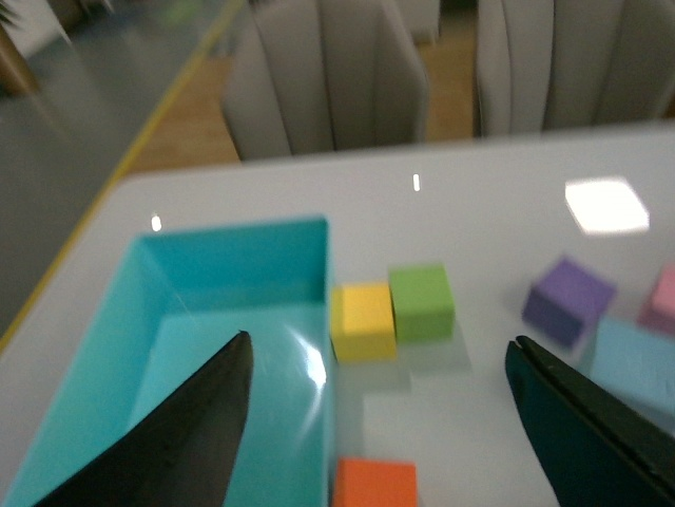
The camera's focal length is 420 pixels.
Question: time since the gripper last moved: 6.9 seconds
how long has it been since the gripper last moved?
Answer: it's been 6.9 seconds since the gripper last moved.

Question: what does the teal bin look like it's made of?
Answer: it looks like it's made of plastic.

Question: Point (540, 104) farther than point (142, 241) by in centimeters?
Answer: ~41.4 cm

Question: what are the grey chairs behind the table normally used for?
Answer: sitting on

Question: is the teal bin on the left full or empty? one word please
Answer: empty

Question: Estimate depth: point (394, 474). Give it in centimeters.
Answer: ~33.7 cm

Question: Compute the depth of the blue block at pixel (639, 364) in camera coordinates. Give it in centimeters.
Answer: ~36.4 cm

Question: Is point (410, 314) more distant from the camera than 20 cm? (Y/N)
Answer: Y

